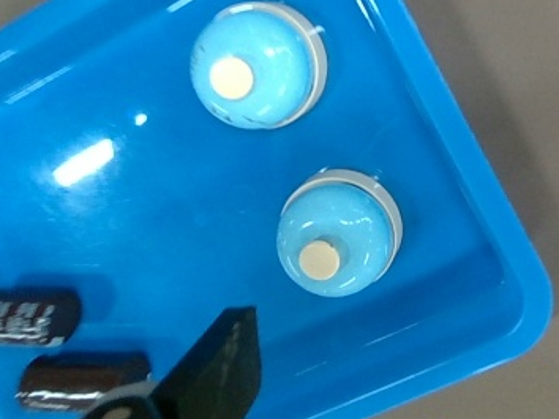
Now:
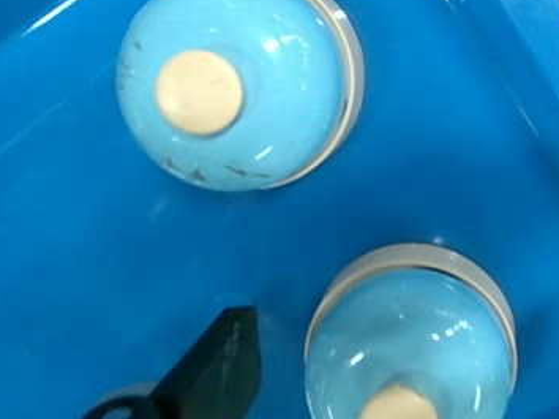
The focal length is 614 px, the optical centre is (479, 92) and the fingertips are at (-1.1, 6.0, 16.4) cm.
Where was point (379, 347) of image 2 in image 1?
[316, 221]
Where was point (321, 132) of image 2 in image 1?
[297, 100]
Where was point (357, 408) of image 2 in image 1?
[299, 249]
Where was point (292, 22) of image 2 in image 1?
[283, 40]
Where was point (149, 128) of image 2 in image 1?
[205, 94]
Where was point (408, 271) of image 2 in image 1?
[339, 184]
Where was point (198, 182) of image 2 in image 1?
[228, 123]
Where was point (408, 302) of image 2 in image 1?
[336, 201]
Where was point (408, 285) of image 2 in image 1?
[338, 192]
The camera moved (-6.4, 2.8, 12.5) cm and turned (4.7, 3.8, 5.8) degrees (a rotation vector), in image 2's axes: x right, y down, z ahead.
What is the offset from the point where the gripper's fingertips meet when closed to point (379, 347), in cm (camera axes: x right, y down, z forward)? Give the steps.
Match in image 1: (316, 221)
Lens distortion: small
With the camera's turn undone = (316, 221) rotated by (-4.7, -3.8, -5.8) degrees = (285, 296)
Parallax in x = 285 − 379 = -94 px
Pixels from centre = 285 − 479 = -194 px
Depth = (focal length × move right − pixels from centre × move ahead) / parallax = (614 × (-6.4) − (-194) × 12.5) / (-94) = (-3929.6 − (-2425)) / (-94) = -1504.6 / (-94) = 16.0 cm
Right of the camera = (x − centre x) × depth / focal length = (379 − 479) × 16.0 / 614 = -2.6 cm
Down from the camera = (y − centre y) × depth / focal length = (347 − 92) × 16.0 / 614 = 6.6 cm
From the fingertips = (right, down, depth) − fingertips = (-2.6, 6.6, 16.0) − (-1.1, 6.0, 16.4) = (-1.5, 0.6, -0.4) cm
Between the fingers? yes
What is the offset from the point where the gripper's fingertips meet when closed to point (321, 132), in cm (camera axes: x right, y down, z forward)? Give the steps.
Match in image 1: (297, 100)
Lens distortion: small
With the camera's turn undone = (297, 100) rotated by (-4.7, -3.8, -5.8) degrees = (255, 172)
Parallax in x = 255 − 321 = -66 px
Pixels from centre = 255 − 479 = -224 px
Depth = (focal length × move right − pixels from centre × move ahead) / parallax = (614 × (-6.4) − (-224) × 12.5) / (-66) = (-3929.6 − (-2800)) / (-66) = -1129.6 / (-66) = 17.1 cm
Right of the camera = (x − centre x) × depth / focal length = (321 − 479) × 17.1 / 614 = -4.4 cm
Down from the camera = (y − centre y) × depth / focal length = (132 − 92) × 17.1 / 614 = 1.1 cm
From the fingertips = (right, down, depth) − fingertips = (-4.4, 1.1, 17.1) − (-1.1, 6.0, 16.4) = (-3.3, -4.9, 0.7) cm
Between the fingers? no
